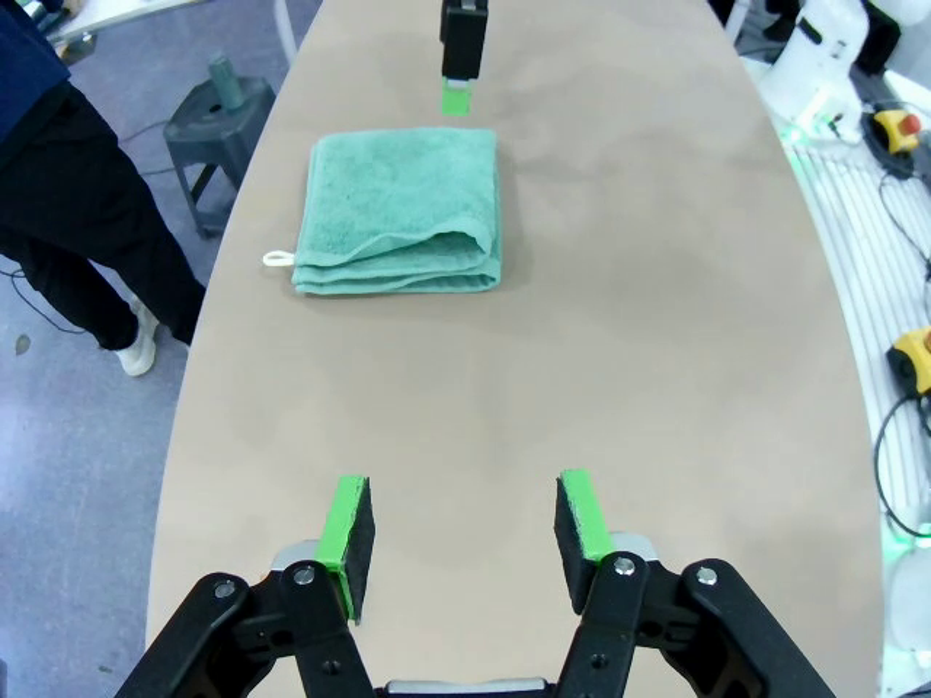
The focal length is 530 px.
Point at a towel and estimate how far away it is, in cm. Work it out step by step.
Location: (400, 207)
Opposite edges: (304, 211), (501, 211)
Size in pixels = 501 - 304 = 197 px
Physical size ≈ 17.2 cm
Distance = focal length * physical size / size in pixels = 530 * 17.2 / 197 = 46.3 cm
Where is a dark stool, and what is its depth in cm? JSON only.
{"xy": [218, 122], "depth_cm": 115.9}
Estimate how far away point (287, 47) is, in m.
1.111
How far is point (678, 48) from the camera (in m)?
0.590
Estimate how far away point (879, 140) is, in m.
0.729
